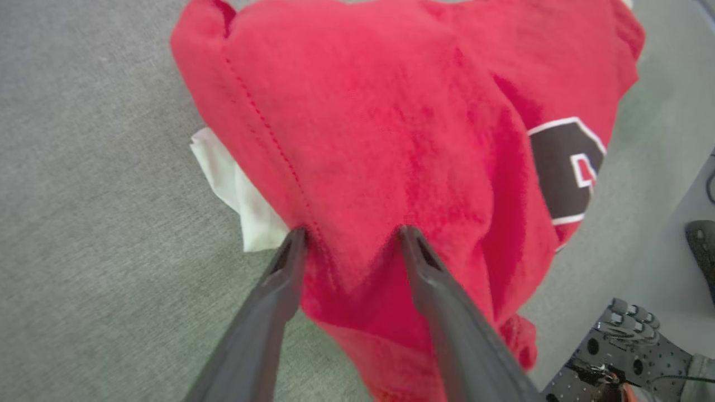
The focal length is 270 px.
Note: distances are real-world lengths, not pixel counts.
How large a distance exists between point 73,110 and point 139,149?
3.8 centimetres

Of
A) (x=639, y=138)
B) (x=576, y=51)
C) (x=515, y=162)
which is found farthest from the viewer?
(x=639, y=138)

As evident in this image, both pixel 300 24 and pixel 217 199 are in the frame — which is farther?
pixel 217 199

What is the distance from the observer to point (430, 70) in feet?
0.367

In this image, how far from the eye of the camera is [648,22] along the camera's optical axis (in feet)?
0.858

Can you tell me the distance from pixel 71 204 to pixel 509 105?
0.199m

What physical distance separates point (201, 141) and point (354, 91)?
7.8 centimetres

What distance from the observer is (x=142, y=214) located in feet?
0.399

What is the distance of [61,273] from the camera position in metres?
0.111

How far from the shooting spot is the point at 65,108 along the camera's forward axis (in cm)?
12.3

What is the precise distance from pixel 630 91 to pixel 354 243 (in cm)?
30.4

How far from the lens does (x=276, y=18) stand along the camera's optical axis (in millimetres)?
92

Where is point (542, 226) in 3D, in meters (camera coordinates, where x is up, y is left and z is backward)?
(-0.006, -0.081, -0.118)

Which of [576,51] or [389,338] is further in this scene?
[576,51]

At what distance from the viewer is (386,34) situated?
10.6cm

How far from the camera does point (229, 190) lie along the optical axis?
0.422ft

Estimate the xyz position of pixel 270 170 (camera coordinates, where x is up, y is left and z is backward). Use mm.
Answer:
(17, 33, -105)

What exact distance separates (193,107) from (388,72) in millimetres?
98

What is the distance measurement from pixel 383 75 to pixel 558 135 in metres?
0.089

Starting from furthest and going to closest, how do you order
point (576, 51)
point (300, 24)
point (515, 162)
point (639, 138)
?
point (639, 138) → point (576, 51) → point (515, 162) → point (300, 24)

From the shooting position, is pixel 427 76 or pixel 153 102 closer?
pixel 427 76

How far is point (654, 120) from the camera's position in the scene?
239 mm

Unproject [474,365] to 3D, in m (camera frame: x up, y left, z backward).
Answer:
(-0.034, -0.026, -0.060)
